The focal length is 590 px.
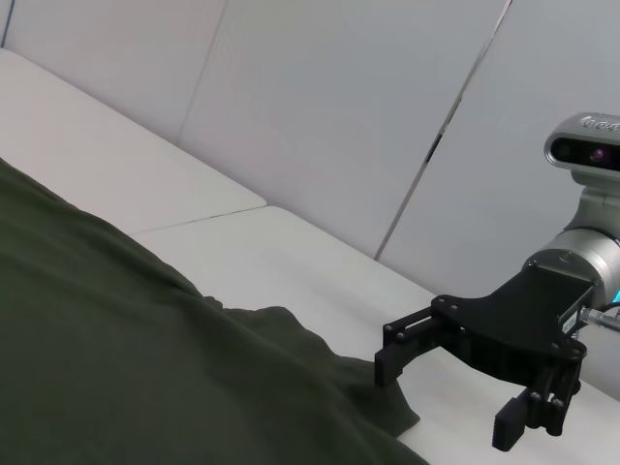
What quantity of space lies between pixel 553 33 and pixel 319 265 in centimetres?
41.9

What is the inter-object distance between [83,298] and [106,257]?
0.08 meters

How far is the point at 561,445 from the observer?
587 millimetres

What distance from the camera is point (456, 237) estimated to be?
0.84 metres

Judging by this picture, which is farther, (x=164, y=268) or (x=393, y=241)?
(x=393, y=241)

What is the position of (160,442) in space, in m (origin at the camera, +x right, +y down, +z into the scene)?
(-0.088, 0.126, 0.365)

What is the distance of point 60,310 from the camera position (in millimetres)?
440

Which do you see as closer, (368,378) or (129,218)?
(368,378)

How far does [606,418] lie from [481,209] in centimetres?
29.9

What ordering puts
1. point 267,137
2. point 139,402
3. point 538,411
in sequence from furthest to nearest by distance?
point 267,137 > point 139,402 > point 538,411

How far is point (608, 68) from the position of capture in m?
0.74

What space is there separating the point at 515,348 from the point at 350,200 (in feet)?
1.86

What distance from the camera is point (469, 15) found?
790mm

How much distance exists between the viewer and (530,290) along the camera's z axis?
1.291 ft

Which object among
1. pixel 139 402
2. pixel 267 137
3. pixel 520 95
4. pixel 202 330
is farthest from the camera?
pixel 267 137

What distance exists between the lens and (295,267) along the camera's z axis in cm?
72.2

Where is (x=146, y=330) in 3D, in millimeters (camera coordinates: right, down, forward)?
(-122, 74, 462)

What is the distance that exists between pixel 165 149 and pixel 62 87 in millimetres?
232

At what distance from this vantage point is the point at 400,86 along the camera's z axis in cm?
83.7

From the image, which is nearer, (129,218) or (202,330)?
(202,330)

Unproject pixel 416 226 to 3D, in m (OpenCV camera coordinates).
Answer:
(0.163, -0.015, 0.857)

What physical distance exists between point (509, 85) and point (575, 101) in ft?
0.28

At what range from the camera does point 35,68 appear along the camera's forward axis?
1.05 meters
